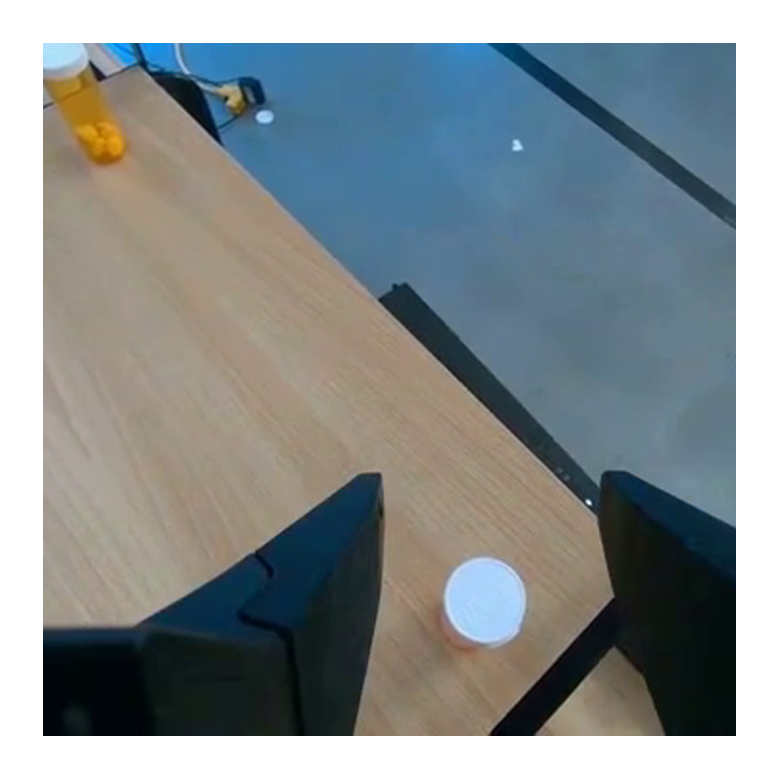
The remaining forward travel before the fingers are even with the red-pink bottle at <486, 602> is 6.5 cm.
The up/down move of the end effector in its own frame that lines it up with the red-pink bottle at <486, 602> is 7.6 cm down.
